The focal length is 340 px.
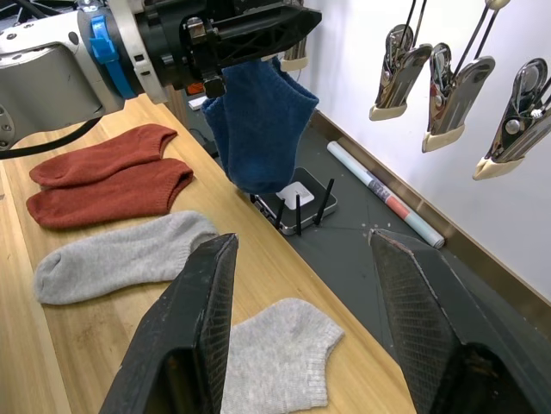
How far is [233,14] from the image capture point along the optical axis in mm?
200

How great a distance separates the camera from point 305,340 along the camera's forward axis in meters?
0.30

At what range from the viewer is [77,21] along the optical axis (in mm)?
189

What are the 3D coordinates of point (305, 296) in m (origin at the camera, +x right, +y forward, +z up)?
(0.029, 0.339, -0.091)

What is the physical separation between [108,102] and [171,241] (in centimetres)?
18.6

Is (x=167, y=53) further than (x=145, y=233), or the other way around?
(x=145, y=233)

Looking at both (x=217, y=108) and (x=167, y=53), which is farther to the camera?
(x=217, y=108)

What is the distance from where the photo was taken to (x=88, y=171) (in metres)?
0.43

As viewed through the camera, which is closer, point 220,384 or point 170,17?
point 220,384

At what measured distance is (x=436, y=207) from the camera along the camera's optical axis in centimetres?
123.7

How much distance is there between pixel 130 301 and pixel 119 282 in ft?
0.07

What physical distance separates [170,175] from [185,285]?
384mm

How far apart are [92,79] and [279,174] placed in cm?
21.6

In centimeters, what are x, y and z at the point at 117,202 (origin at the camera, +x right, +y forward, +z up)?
(-19.6, 41.0, 0.4)

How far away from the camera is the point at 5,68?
0.584 feet

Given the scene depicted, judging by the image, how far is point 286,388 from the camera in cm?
26.8

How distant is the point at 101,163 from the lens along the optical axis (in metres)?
0.45
